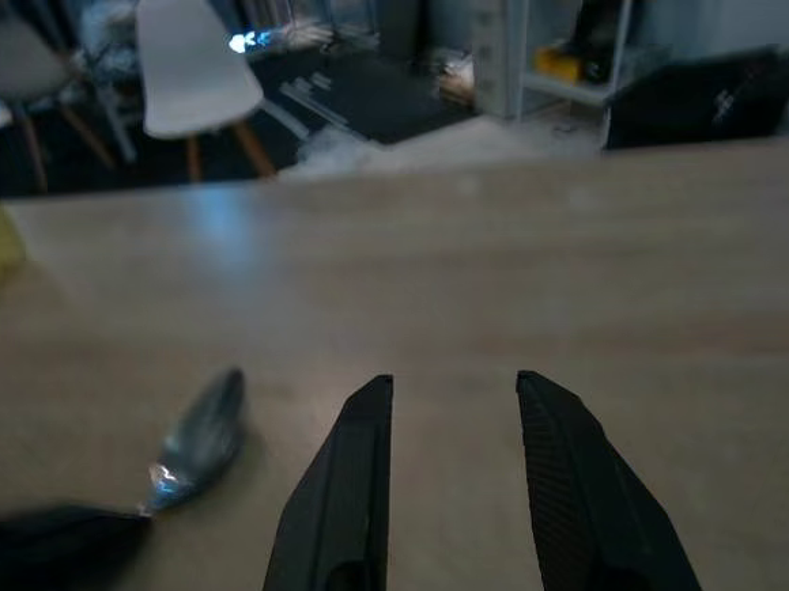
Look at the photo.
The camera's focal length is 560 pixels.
measured depth of the spoon @ (199,428) - 9.1 in
length of the spoon @ (199,428) - 2.5 in
